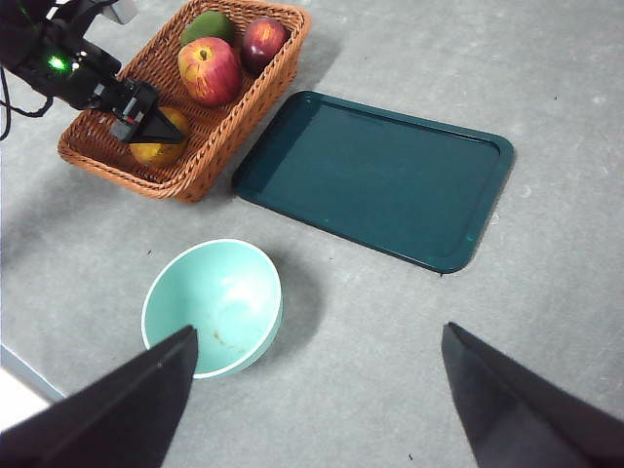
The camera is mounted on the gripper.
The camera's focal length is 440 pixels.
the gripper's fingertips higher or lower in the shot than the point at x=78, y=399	higher
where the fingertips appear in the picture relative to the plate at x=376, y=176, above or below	below
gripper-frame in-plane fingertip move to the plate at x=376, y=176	right 5.9 centimetres, down 3.9 centimetres
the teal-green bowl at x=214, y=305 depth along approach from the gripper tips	26.3 centimetres
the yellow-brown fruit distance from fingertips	42.2 centimetres
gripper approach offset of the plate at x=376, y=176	34.2 centimetres
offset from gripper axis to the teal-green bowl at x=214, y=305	left 10.1 centimetres, down 14.5 centimetres
